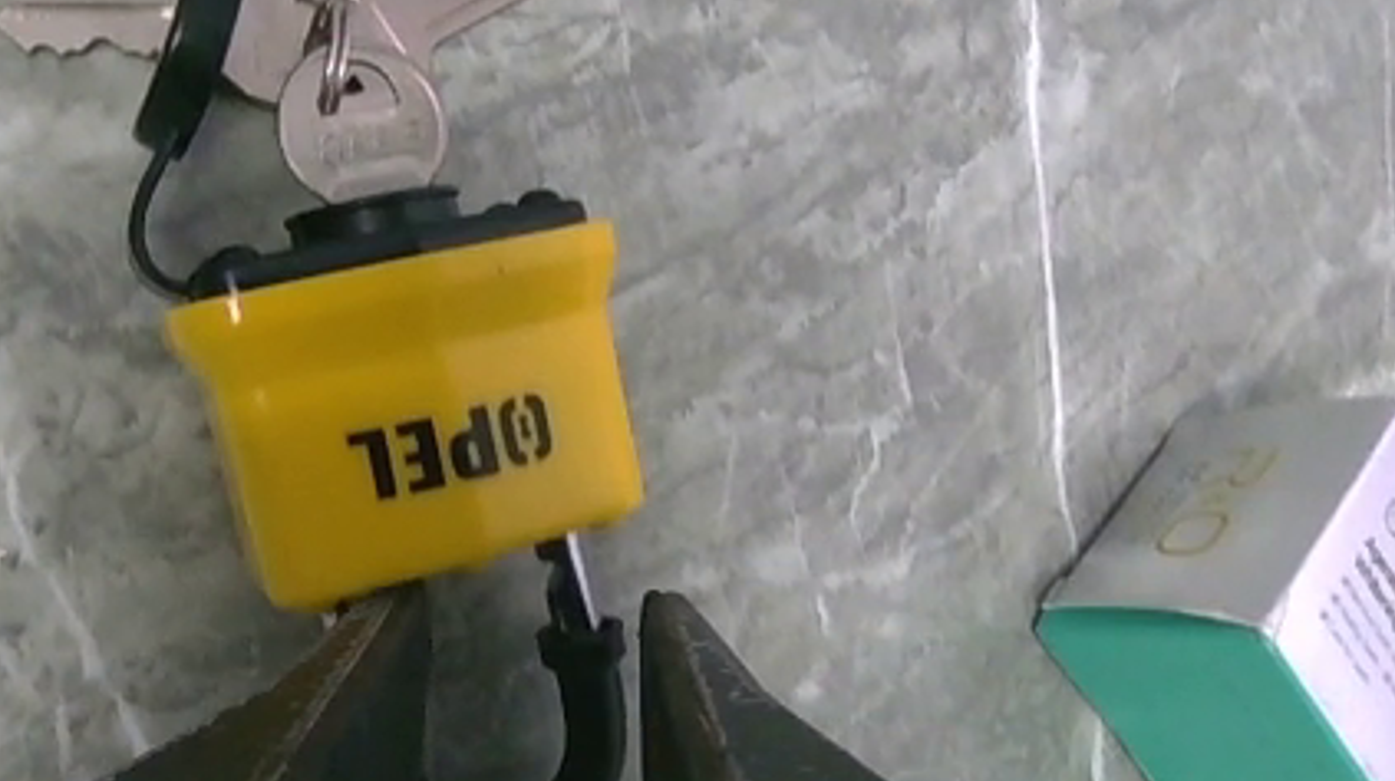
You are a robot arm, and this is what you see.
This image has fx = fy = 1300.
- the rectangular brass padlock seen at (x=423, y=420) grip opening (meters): 0.04
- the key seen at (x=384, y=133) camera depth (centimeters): 15
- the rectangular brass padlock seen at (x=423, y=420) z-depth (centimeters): 14
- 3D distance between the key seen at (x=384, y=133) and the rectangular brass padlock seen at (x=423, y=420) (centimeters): 4
